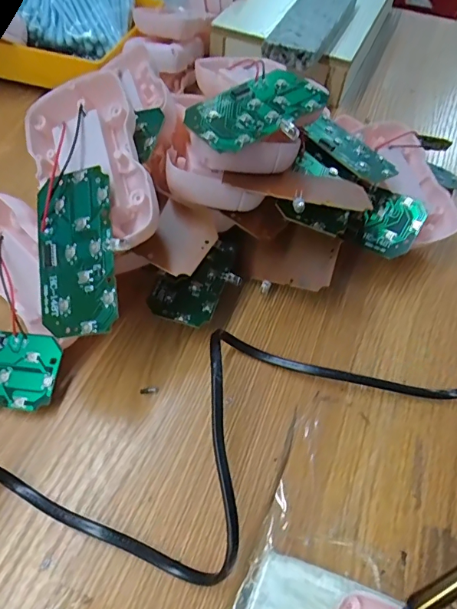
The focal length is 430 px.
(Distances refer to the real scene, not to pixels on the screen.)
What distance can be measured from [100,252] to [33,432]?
0.10 m

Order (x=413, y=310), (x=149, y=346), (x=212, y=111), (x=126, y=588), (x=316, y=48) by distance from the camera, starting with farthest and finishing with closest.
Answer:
(x=316, y=48), (x=413, y=310), (x=149, y=346), (x=212, y=111), (x=126, y=588)

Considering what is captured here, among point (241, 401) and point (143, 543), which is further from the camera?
point (241, 401)

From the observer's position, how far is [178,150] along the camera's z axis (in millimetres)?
232

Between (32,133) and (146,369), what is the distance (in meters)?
0.13

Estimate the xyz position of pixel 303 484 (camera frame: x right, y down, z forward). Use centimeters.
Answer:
(3.5, 8.4, 20.2)

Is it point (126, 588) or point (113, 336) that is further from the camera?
point (113, 336)

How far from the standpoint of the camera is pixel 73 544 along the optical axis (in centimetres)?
18.1

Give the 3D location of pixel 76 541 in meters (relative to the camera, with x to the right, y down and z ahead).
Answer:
(-0.064, 0.100, 0.182)

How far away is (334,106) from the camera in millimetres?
395

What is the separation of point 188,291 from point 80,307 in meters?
0.07

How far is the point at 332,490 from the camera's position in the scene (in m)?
0.20

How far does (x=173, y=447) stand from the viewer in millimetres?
209

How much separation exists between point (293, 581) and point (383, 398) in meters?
0.10

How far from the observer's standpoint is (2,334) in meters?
0.22

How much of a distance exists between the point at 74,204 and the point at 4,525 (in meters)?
0.14

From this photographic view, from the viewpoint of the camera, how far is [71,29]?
379 millimetres

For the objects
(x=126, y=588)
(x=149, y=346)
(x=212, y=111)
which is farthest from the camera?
(x=149, y=346)

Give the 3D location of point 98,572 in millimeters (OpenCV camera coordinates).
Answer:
(-53, 109, 176)

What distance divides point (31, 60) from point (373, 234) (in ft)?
1.01

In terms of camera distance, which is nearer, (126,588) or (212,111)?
(126,588)

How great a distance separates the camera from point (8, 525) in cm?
18.4

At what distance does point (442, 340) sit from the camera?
0.841ft
